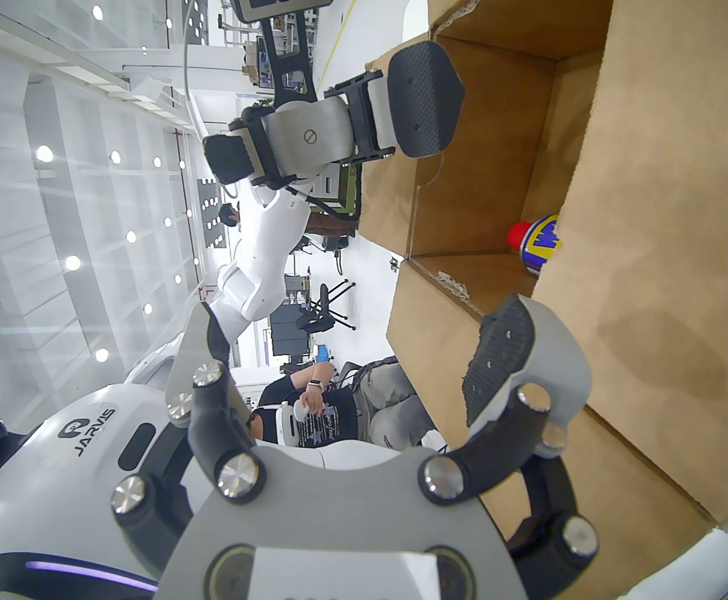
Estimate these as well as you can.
(1) Tell me the distance from the camera to the surface at [66, 356]. Use centimeters. Roughly is fine.
Solution: 379
(2) The surface at [487, 391] closer than 10cm to the lens? (Y/N)
Solution: Y
(3) Measure the straight-line distance from the surface at [66, 356] to the surface at [328, 400]. Use centimeters. Roughly is fine.
Solution: 488
(4) Find the distance between the surface at [536, 180] and the camera. Use centimeters. Roughly is fine.
Solution: 32
